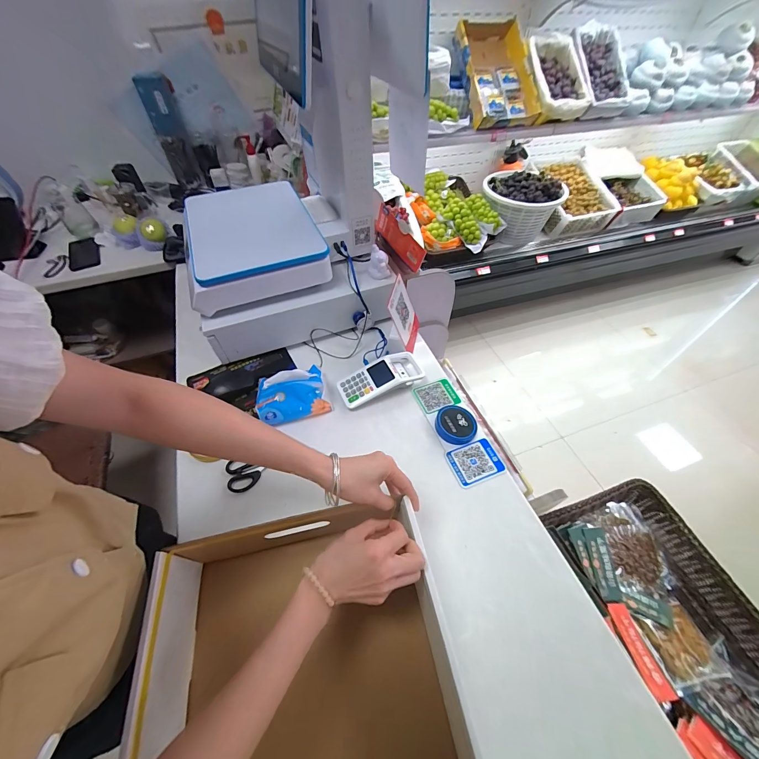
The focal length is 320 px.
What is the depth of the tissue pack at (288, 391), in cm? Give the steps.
Opposite edges: (255, 405), (324, 387)
Real size ≈ 14.1 cm
Apparent size = √((324 − 255)² + (405 − 387)²) = 71 px
Depth = focal length × real size / apparent size = 320 × 14.1 / 71 = 63.5 cm
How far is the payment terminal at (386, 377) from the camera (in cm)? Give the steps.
Opposite edges: (340, 395), (417, 362)
Real size ≈ 17.5 cm
Apparent size = √((417 − 340)² + (395 − 362)²) = 84 px
Depth = focal length × real size / apparent size = 320 × 17.5 / 84 = 66.7 cm
